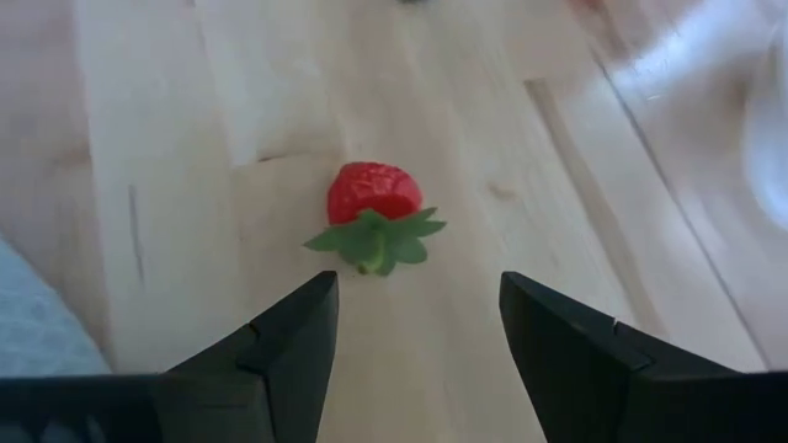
Along the tool's pointing axis, how far past the tip is the green leaf cap? Use cm.
2.1
Quick one: lateral offset from the jaws to the green leaf cap? Use cm. Use signs: + is right.
-1.5
Need the vertical delta between the gripper's pointing axis and the green leaf cap in end-effector coordinates. Use cm. Use signs: + is down.
-0.6
